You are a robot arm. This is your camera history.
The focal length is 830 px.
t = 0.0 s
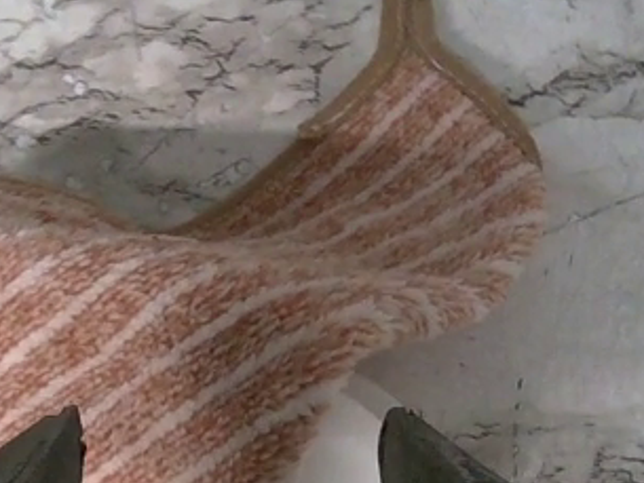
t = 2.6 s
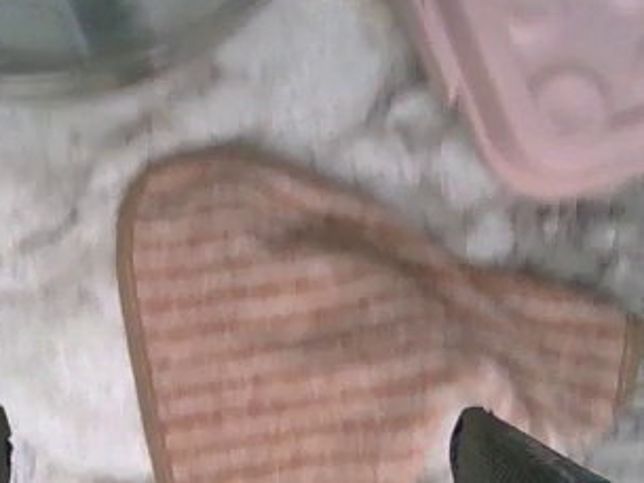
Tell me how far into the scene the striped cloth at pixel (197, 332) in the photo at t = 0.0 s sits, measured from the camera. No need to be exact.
Approximately 19 cm.
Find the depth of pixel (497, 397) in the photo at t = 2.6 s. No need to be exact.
It's about 30 cm away.
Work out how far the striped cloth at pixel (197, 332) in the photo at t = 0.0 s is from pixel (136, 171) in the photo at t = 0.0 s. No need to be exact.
Approximately 10 cm.
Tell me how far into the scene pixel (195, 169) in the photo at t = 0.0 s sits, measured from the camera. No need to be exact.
About 27 cm from the camera.
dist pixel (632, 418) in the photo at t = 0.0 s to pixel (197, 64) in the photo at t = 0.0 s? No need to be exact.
~17 cm
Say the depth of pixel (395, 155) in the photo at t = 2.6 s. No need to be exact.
I'd say 39 cm.
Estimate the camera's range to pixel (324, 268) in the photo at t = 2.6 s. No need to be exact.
That's 33 cm.
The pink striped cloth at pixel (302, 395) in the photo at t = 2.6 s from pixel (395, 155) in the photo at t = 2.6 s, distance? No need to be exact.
Around 13 cm.
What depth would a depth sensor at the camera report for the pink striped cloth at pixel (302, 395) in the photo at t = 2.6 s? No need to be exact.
That's 33 cm.
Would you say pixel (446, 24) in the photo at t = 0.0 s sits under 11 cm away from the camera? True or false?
false
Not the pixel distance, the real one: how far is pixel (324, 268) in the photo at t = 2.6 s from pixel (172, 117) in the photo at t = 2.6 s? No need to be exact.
~11 cm
